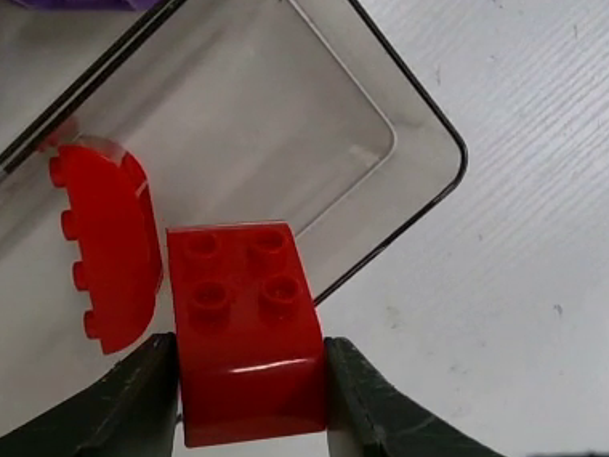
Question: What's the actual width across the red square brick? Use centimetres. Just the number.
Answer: 3.1

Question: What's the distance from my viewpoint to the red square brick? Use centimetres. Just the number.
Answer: 14.2

